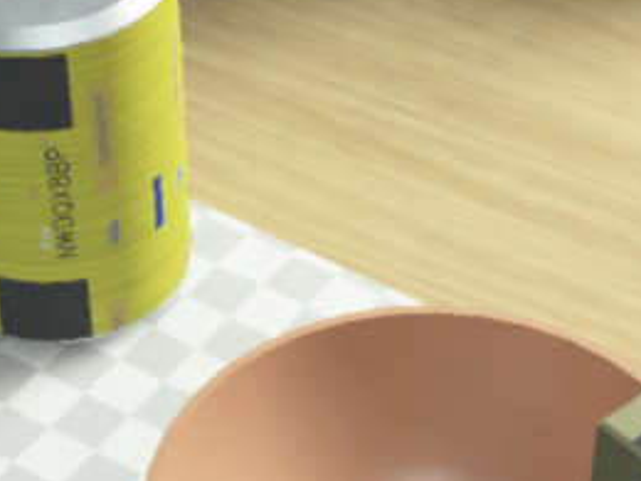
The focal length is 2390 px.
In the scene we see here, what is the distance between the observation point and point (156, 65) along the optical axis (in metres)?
0.624

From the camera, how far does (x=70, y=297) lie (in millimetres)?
655

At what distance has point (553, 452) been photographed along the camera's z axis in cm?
61.6

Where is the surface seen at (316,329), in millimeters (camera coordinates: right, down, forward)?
(-1, 23, 613)

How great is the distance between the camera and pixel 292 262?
697 millimetres

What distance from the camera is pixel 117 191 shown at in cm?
63.7

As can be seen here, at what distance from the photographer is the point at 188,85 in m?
0.759

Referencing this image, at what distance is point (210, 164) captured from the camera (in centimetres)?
73.1

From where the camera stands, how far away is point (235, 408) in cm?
60.4

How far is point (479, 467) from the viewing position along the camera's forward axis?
62.2 cm
